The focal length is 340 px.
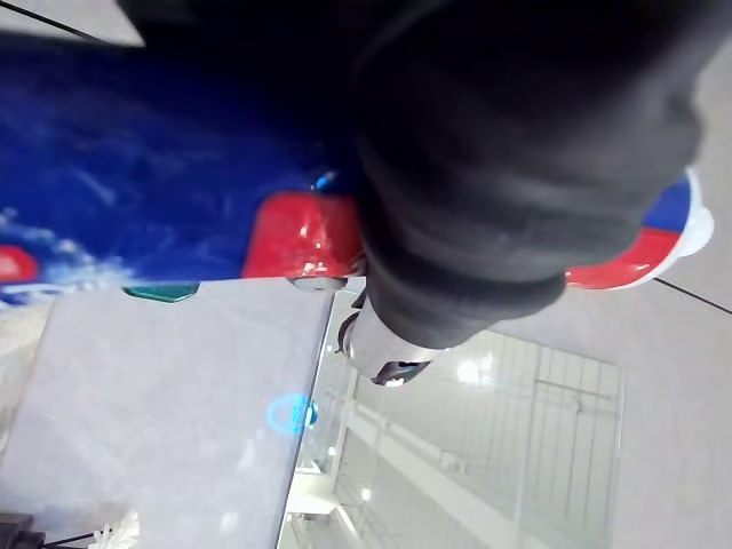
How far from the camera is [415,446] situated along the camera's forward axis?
0.484 meters

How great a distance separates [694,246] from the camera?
76 mm

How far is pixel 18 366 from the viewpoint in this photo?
1.071 feet

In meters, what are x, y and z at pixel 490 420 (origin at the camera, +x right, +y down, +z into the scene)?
(0.173, 0.202, 0.526)

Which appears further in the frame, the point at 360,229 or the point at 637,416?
the point at 637,416

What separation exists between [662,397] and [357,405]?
1.836ft

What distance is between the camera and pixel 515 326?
545 mm

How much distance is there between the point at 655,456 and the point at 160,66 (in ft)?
2.685

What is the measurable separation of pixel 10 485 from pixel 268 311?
0.936 feet

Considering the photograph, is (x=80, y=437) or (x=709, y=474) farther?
(x=709, y=474)

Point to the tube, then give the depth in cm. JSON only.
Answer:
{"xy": [138, 172], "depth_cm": 4.9}

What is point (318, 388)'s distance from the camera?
43.7 cm

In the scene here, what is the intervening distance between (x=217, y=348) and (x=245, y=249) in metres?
0.380

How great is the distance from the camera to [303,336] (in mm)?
433

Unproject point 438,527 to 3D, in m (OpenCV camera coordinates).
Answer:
(0.088, 0.339, 0.488)

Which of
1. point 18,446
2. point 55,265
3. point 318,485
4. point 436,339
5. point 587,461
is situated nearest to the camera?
point 55,265

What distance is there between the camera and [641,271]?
7.6cm

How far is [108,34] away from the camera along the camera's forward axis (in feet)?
1.200
